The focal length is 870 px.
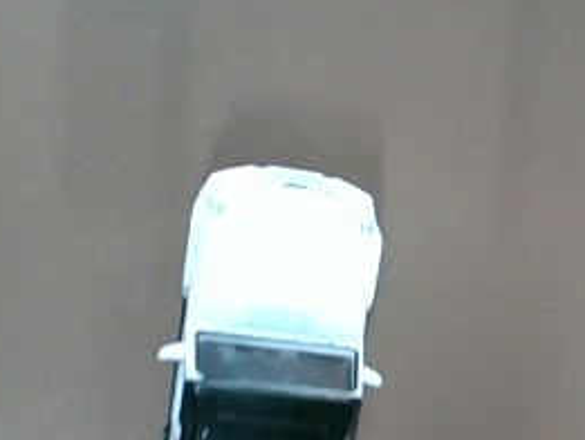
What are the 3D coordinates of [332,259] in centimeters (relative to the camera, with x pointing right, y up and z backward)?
(1.1, -1.0, -22.5)

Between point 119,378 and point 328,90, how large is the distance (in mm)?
102

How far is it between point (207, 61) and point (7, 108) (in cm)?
5.5

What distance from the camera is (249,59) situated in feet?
0.81

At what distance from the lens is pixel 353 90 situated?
25.0 centimetres

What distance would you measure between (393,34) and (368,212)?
2.11 inches

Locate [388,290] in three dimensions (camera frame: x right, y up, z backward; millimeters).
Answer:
(29, -21, -257)

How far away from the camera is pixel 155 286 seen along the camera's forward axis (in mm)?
251

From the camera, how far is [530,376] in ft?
0.87

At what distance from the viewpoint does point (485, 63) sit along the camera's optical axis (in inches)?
9.96

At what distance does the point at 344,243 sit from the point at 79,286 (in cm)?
7.8

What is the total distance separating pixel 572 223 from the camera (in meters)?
0.26

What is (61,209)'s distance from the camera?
24.5 cm

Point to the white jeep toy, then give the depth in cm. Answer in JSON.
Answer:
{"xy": [263, 418], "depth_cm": 20.8}

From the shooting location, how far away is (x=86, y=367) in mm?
250
